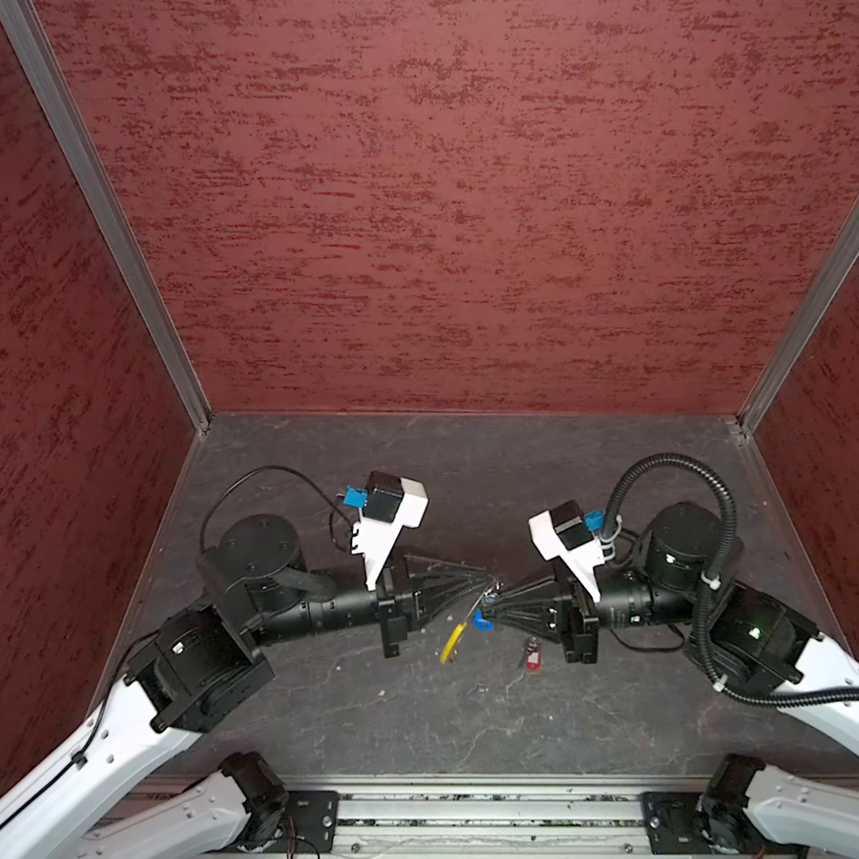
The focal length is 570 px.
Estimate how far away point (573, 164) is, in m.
0.860
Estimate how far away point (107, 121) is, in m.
0.826
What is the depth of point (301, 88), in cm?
78.3
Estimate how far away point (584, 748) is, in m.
0.823
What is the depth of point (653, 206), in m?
0.913
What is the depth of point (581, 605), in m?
0.517
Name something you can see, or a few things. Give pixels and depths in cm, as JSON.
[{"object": "aluminium mounting rail", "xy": [376, 824], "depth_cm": 76.7}]
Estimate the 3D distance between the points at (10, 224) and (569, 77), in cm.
75.2
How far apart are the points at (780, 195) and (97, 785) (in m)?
1.136
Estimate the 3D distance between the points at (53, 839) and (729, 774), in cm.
67.9
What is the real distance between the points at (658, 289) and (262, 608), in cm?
89.6
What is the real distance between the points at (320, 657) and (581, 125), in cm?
88.4
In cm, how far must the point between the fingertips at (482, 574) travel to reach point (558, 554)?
7.4
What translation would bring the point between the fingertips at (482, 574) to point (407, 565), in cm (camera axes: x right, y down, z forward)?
-6.5, -1.5, -3.7
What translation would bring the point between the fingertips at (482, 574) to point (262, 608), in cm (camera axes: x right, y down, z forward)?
-17.1, 1.0, -8.7
